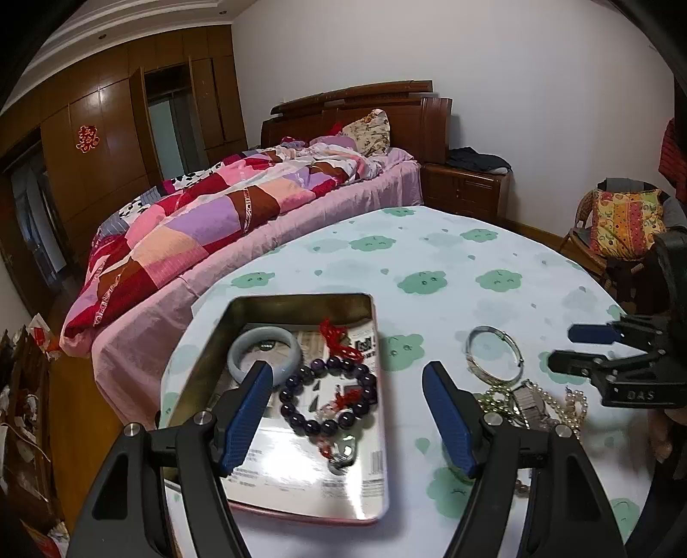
Could you work out the distance between the open tin box near [301, 303] and the nightstand near [466, 189]? Answer in a sentence.
Answer:
The actual distance between the open tin box near [301, 303] and the nightstand near [466, 189] is close to 1505 mm.
Could you work out the distance between the patchwork quilt near [223, 219] and point [340, 350]? Answer in a sentence.
Answer:
The actual distance between the patchwork quilt near [223, 219] and point [340, 350] is close to 780 mm.
Could you work out the distance between point [134, 283] and point [451, 442]? Answer in a sentence.
Answer:
The actual distance between point [134, 283] and point [451, 442] is close to 866 mm.
